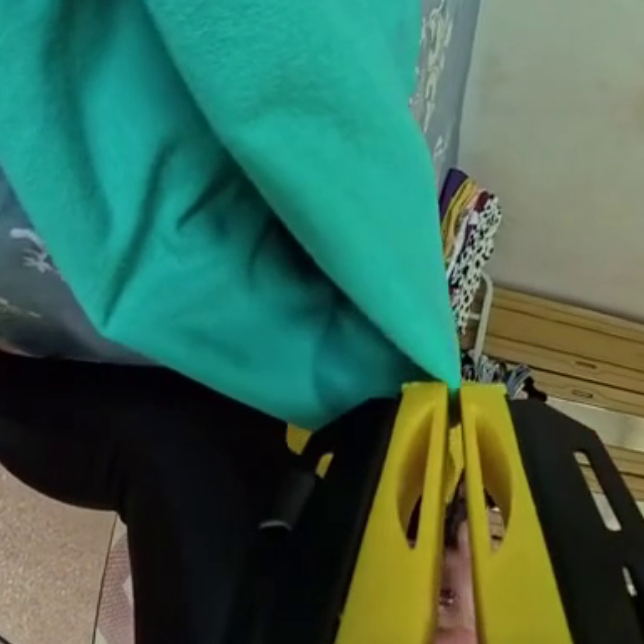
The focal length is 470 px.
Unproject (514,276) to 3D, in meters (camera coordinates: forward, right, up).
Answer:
(2.002, 0.854, 0.223)

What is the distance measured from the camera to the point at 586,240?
1.59m

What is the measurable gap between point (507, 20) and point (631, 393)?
164.2 centimetres

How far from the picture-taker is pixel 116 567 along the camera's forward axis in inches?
40.67

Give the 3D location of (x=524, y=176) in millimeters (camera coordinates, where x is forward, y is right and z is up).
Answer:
(1437, 642, 506)

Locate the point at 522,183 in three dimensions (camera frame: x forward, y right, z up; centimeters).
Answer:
(146.8, 65.0, 49.2)

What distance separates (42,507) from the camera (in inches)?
32.27

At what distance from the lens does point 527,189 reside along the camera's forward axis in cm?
148.7

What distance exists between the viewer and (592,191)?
4.475 ft

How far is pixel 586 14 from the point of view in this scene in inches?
33.92

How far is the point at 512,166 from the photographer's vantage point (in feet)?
4.65

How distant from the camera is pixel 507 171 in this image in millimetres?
1445

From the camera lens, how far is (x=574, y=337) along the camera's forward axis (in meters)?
1.92
